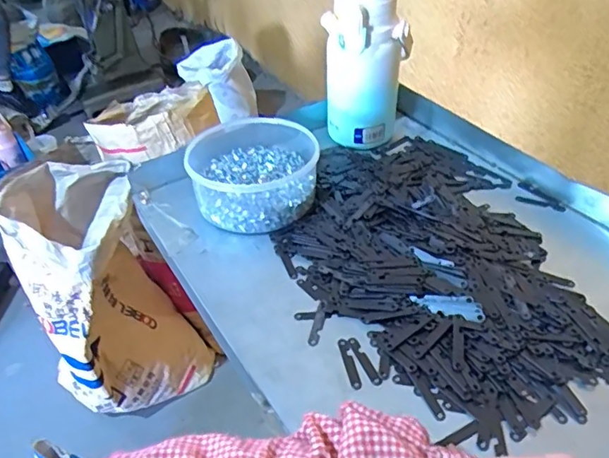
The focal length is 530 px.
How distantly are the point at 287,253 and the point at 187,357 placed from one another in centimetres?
92.1

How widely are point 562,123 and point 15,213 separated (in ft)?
4.503

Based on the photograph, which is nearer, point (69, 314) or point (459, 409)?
point (459, 409)

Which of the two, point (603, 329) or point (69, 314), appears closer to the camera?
point (603, 329)

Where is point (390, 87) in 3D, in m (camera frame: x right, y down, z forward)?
(0.107, -0.175, 0.676)

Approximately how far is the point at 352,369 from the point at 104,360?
97.4 cm

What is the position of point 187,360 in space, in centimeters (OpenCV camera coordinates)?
(-31.0, 34.9, 138.1)

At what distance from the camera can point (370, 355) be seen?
0.452 m

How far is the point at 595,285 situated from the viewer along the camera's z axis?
50.7cm

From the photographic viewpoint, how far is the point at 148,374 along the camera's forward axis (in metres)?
1.305

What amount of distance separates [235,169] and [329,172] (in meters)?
0.118

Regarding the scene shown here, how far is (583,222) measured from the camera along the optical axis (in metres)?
0.573

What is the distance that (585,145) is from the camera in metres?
1.412

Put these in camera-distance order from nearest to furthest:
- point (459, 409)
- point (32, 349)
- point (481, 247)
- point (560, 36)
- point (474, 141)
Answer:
1. point (459, 409)
2. point (481, 247)
3. point (474, 141)
4. point (560, 36)
5. point (32, 349)

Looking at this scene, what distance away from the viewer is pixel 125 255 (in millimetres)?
1346

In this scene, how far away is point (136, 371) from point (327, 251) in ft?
3.020

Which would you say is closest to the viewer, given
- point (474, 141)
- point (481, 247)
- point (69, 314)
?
point (481, 247)

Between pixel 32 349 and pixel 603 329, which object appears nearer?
pixel 603 329

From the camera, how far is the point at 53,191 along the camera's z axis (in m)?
1.242

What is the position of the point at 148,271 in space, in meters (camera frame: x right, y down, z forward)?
(-0.446, 0.121, 1.502)

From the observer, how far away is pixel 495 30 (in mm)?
1504

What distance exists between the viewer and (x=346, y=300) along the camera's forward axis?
499 millimetres

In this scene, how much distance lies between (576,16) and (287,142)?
100.6 centimetres
